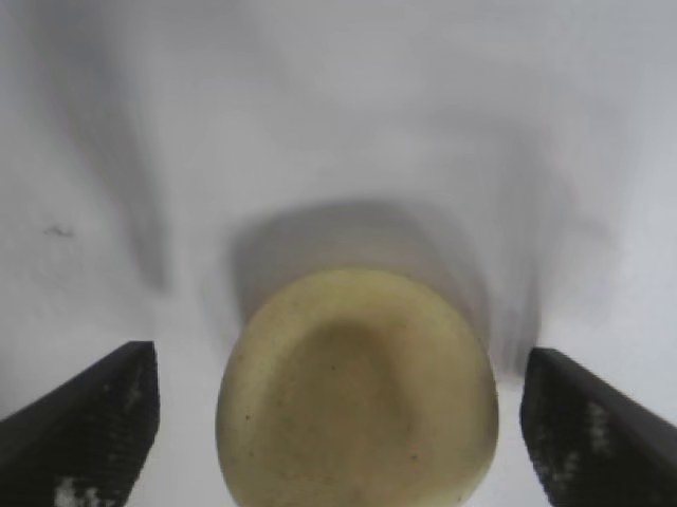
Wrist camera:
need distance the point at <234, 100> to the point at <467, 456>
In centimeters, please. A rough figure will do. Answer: 9
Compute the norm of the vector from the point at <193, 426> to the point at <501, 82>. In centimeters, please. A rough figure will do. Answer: 12
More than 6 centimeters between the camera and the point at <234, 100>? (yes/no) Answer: yes
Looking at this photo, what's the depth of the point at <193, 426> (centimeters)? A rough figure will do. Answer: 16
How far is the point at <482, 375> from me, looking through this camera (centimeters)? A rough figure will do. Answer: 12
